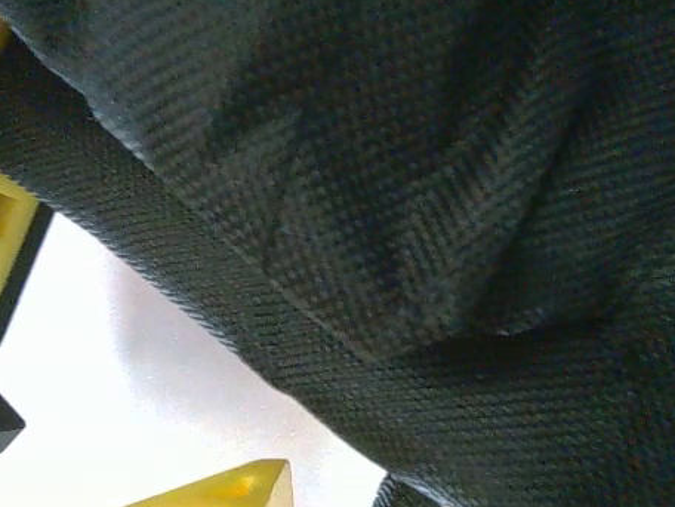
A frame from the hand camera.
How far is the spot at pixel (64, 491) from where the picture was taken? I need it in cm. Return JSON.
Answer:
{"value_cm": 33.6}
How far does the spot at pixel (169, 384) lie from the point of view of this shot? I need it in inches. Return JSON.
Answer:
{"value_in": 10.3}
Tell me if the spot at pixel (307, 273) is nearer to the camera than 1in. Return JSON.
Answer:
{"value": false}
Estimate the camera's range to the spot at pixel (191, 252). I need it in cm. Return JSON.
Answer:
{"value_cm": 7.8}
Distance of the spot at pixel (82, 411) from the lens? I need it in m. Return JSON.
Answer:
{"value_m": 0.309}
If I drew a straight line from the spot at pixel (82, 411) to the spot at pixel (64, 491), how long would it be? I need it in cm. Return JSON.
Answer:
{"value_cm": 6.4}
